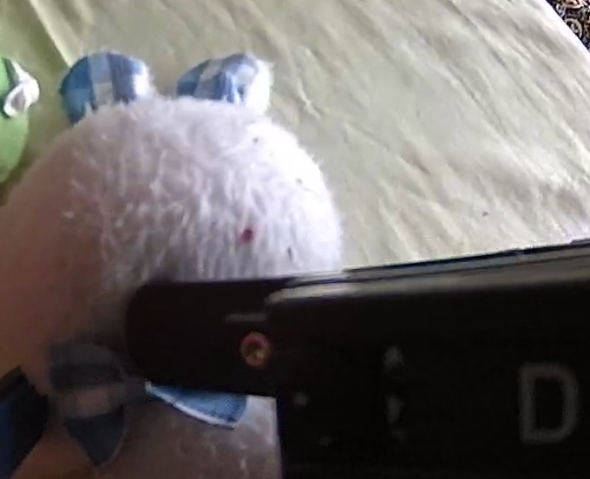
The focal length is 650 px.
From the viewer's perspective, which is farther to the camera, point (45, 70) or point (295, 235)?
point (45, 70)

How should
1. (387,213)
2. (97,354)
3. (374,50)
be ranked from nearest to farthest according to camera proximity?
1. (97,354)
2. (387,213)
3. (374,50)

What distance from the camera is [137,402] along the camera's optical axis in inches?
4.26

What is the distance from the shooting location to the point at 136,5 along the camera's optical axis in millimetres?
223

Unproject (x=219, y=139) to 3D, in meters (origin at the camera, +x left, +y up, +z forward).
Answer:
(0.014, 0.018, 0.118)

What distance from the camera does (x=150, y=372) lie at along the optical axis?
102mm

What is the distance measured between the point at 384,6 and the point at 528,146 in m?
0.078

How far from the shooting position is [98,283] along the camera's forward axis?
0.341 ft

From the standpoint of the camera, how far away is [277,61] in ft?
0.720

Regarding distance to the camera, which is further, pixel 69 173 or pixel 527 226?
pixel 527 226

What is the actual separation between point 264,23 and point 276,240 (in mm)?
138

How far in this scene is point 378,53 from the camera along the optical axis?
229 millimetres

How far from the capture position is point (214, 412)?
0.352 ft

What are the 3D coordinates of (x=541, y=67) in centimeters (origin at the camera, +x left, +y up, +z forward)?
(-10.1, 6.8, 24.1)

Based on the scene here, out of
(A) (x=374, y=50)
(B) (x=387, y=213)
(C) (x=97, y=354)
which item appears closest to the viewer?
(C) (x=97, y=354)

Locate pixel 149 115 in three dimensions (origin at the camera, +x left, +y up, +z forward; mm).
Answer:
(27, 23, 116)

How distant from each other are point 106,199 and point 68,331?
0.024 meters

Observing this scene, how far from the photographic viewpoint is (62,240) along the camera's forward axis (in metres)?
0.106

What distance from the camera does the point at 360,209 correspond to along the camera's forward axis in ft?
0.649

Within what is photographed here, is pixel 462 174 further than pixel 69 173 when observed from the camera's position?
Yes

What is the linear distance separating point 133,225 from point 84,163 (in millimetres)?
15

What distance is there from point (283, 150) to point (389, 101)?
10.5 cm

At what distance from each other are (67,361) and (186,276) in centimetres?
2.6
